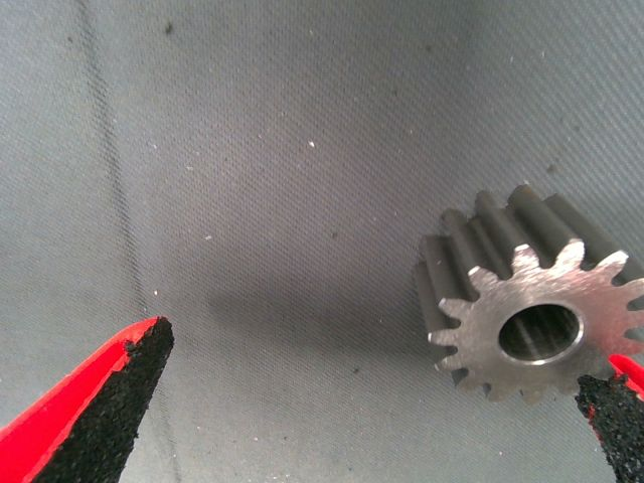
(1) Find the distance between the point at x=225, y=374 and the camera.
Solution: 12.0 cm, roughly.
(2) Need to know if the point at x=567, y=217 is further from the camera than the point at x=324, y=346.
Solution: nope
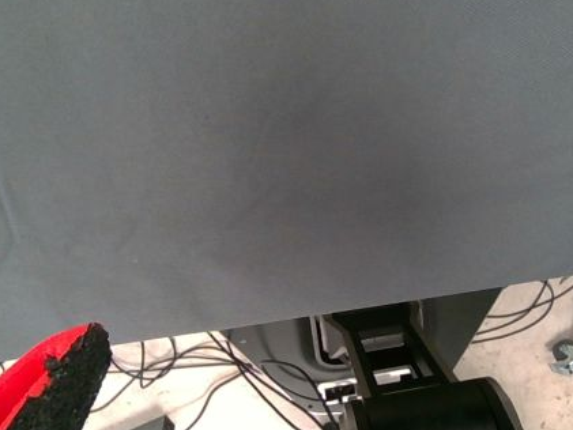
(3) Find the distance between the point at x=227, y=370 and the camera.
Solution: 138.2 cm, roughly.
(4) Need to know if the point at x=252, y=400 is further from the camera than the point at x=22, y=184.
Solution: yep
